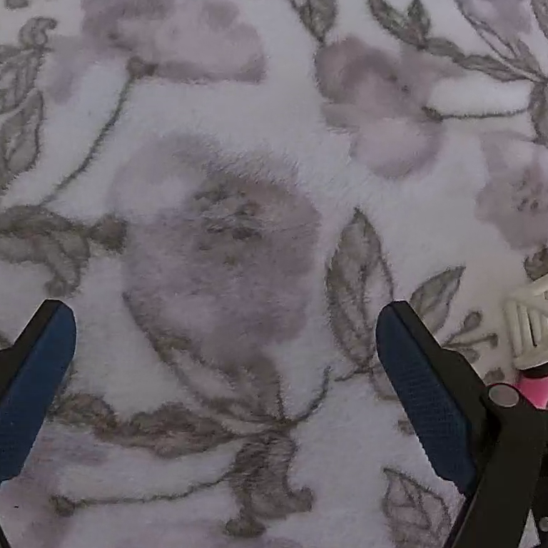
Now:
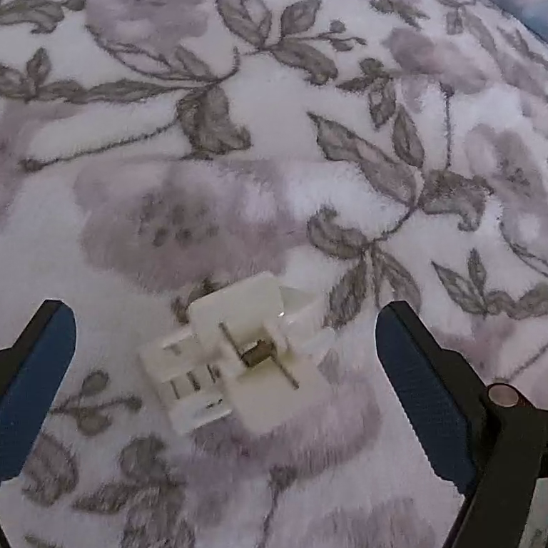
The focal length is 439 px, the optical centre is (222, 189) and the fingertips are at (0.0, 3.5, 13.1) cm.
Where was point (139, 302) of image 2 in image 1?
[505, 256]
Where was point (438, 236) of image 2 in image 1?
out of view
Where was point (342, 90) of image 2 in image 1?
out of view
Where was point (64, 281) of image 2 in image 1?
[459, 229]
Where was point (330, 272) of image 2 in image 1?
out of view
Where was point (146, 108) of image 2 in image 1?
[511, 90]
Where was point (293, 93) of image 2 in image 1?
out of view
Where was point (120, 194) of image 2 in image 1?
[513, 164]
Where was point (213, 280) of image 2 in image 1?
[547, 246]
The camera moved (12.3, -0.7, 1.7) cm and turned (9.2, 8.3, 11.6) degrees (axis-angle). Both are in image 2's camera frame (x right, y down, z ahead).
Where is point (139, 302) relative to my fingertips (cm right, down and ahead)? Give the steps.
In image 1: (505, 256)
Lens distortion: too large to triangulate
Depth by eye ≈ 13.8 cm
Right of the camera ≈ -2.7 cm
Down from the camera ≈ 3.7 cm
Offset = (right, down, depth) − fingertips = (-2.7, 3.7, 13.8) − (0.0, 3.5, 13.1) = (-2.7, 0.2, 0.7) cm
Would closing now pinch that exact spot? maybe
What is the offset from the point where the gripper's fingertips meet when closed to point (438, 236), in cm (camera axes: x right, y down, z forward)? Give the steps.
In image 1: out of view, so can't triangulate
Depth by eye ≈ 16.8 cm
Right of the camera ≈ 9.1 cm
Down from the camera ≈ 2.0 cm
Offset = (right, down, depth) − fingertips = (9.1, 2.0, 16.8) − (0.0, 3.5, 13.1) = (9.1, -1.5, 3.7) cm
Would closing now pinch that exact spot? no
